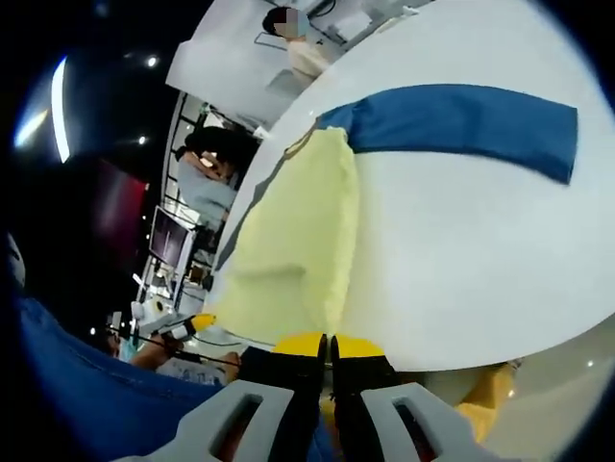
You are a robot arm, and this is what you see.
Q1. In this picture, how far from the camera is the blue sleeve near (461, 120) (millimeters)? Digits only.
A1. 125

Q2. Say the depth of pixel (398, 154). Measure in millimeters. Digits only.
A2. 184

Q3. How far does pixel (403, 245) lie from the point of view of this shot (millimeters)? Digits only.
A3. 144

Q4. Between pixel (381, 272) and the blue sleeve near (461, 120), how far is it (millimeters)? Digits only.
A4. 156

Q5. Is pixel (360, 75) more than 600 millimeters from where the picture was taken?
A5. No.

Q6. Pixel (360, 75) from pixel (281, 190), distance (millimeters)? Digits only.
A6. 350

